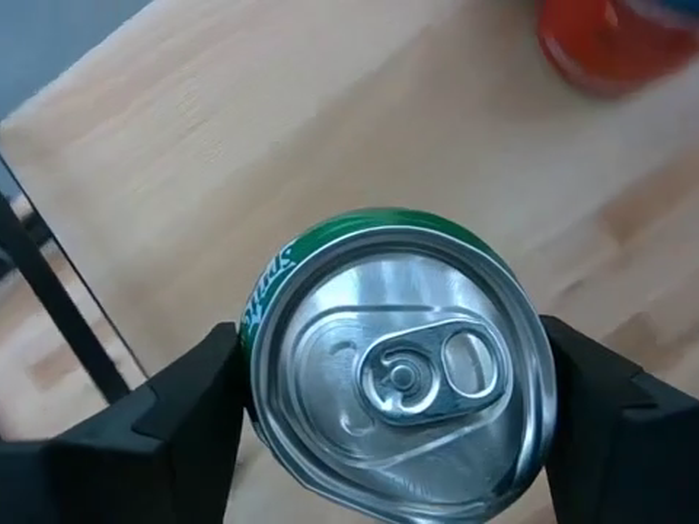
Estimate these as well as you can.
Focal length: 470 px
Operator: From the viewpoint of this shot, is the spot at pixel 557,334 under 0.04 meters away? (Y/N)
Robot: N
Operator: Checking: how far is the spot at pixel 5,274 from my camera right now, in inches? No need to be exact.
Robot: about 14 inches
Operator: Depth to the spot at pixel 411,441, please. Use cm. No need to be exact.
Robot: about 8 centimeters
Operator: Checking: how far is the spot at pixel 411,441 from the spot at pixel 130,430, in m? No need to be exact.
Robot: about 0.05 meters
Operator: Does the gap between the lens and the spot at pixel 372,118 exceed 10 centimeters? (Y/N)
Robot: Y
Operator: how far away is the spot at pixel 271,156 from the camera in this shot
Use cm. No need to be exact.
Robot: about 21 centimeters
